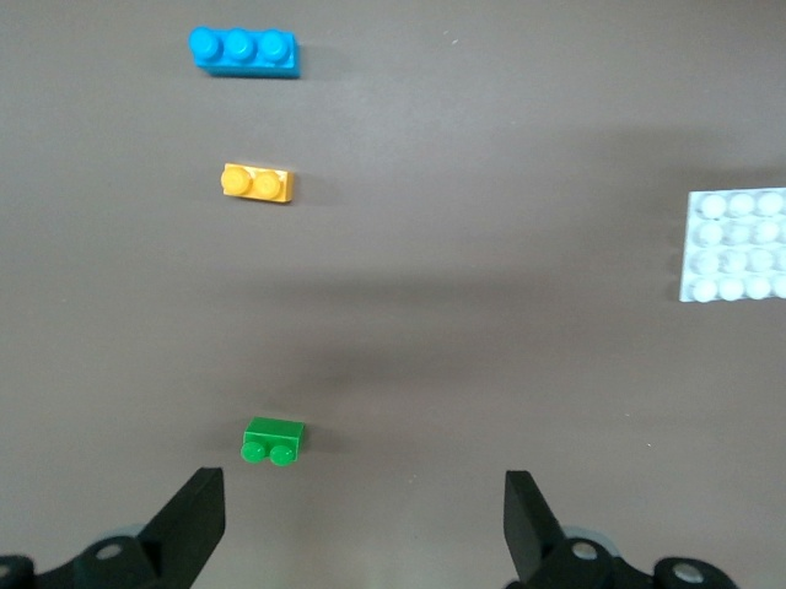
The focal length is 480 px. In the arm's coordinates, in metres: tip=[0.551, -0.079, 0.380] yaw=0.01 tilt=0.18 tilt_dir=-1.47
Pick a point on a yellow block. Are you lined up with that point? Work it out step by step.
Yellow block: at (241, 180)
Where the gripper would land: (381, 266)
Offset right in the picture ≈ -0.133 m
Offset up in the picture ≈ 0.097 m
Picture right, in the arm's axes = (cos(yaw), sin(yaw)) = (cos(0.01), sin(0.01)) = (1.000, 0.010)
Picture up, in the arm's axes = (-sin(yaw), cos(yaw)) = (-0.010, 1.000)
Move = offset right × picture right + offset up × picture up = -0.133 × (1.000, 0.010) + 0.097 × (-0.010, 1.000) = (-0.134, 0.096) m
New position = tip + move = (0.551, -0.079) + (-0.134, 0.096) = (0.417, 0.017) m
Length of the move = √((-0.134)² + 0.096²) = 0.165 m
Lined up (within 0.02 m)? 0.165 ≥ 0.02, so no
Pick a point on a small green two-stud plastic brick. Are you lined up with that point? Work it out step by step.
Small green two-stud plastic brick: at (268, 438)
Where the gripper would land: (381, 266)
Offset right in the picture ≈ -0.134 m
Offset up in the picture ≈ -0.188 m
Picture right, in the arm's axes = (cos(yaw), sin(yaw)) = (cos(0.01), sin(0.01)) = (1.000, 0.010)
Picture up, in the arm's axes = (-sin(yaw), cos(yaw)) = (-0.010, 1.000)
Move = offset right × picture right + offset up × picture up = -0.134 × (1.000, 0.010) + (-0.188) × (-0.010, 1.000) = (-0.132, -0.189) m
New position = tip + move = (0.551, -0.079) + (-0.132, -0.189) = (0.419, -0.268) m
Length of the move = √((-0.132)² + (-0.189)²) = 0.231 m
Lined up (within 0.02 m)? 0.231 ≥ 0.02, so no
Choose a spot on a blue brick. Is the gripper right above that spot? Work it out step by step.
Blue brick: at (238, 52)
Where the gripper would land: (381, 266)
Offset right in the picture ≈ -0.124 m
Offset up in the picture ≈ 0.212 m
Picture right, in the arm's axes = (cos(yaw), sin(yaw)) = (cos(0.01), sin(0.01)) = (1.000, 0.010)
Picture up, in the arm's axes = (-sin(yaw), cos(yaw)) = (-0.010, 1.000)
Move = offset right × picture right + offset up × picture up = -0.124 × (1.000, 0.010) + 0.212 × (-0.010, 1.000) = (-0.126, 0.211) m
New position = tip + move = (0.551, -0.079) + (-0.126, 0.211) = (0.425, 0.132) m
Length of the move = √((-0.126)² + 0.211²) = 0.246 m
Lined up (within 0.02 m)? 0.246 ≥ 0.02, so no
